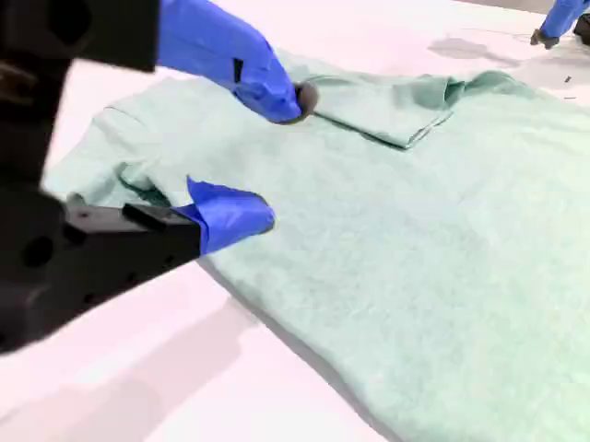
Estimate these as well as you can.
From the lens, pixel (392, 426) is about 5.7 inches away.
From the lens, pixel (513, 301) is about 7.2 inches away.
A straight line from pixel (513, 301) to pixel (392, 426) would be 3.3 inches long.
